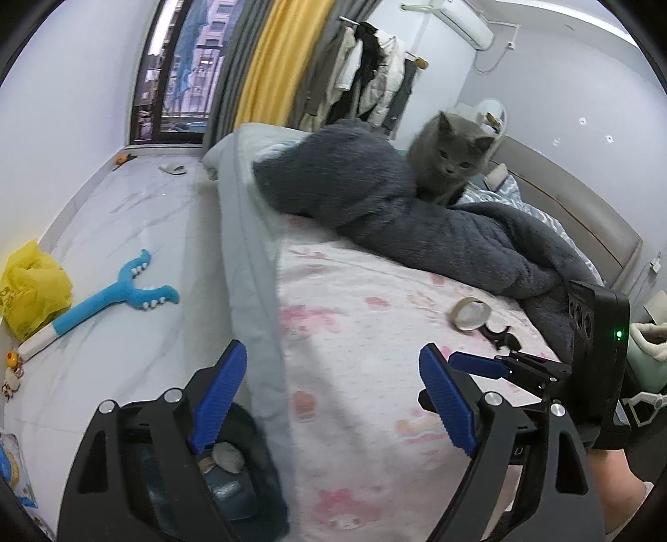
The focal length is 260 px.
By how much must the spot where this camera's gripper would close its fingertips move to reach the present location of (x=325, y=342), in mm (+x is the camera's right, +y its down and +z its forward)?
(-6, 30, 114)

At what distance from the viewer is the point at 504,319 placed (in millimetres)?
383

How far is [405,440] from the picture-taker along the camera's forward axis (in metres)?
0.178

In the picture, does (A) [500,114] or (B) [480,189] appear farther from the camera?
(A) [500,114]

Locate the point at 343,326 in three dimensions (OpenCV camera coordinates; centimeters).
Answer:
(1.2, 5.1, 26.0)

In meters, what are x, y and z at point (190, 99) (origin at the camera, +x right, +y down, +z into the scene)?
(-1.586, -1.987, 2.031)

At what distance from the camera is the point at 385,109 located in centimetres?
174.9

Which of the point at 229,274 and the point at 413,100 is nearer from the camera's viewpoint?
the point at 229,274

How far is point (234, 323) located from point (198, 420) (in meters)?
0.434

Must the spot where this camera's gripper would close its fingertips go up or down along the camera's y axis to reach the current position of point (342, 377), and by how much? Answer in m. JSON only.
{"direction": "down", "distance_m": 0.055}

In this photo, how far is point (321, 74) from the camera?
1362 millimetres

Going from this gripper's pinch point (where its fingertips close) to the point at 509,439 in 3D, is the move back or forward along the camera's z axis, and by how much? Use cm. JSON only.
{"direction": "back", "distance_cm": 8.1}

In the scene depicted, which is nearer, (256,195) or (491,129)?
(256,195)

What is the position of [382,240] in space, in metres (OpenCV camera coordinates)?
(0.073, -0.053, 0.366)

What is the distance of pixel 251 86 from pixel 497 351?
1.955m

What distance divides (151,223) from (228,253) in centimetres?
70.9

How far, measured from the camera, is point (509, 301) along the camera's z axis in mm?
468

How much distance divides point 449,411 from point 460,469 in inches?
6.50

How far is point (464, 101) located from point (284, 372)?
2.974 meters

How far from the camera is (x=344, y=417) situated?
0.196 metres

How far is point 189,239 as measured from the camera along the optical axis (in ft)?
3.078

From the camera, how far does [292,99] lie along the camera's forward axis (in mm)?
1570

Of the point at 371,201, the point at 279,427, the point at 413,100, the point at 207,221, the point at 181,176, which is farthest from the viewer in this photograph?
the point at 413,100

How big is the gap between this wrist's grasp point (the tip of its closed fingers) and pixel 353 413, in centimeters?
10.6

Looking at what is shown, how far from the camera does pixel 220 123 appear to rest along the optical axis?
1.444 metres

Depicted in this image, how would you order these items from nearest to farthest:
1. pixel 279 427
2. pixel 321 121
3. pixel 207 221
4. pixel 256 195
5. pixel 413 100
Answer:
1. pixel 279 427
2. pixel 256 195
3. pixel 207 221
4. pixel 321 121
5. pixel 413 100

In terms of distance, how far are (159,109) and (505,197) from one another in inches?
105.62
